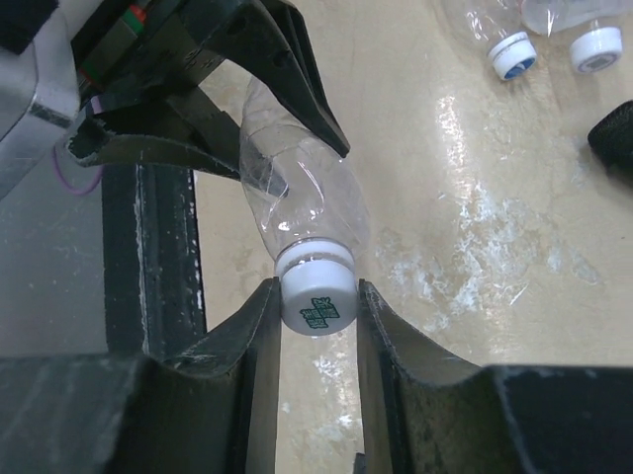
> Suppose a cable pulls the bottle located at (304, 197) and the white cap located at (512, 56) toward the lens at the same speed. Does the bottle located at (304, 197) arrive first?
yes
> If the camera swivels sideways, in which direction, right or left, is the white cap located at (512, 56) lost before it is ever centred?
left
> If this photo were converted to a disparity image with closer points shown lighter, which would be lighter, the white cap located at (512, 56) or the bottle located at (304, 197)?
the bottle
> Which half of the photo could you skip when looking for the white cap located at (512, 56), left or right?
left
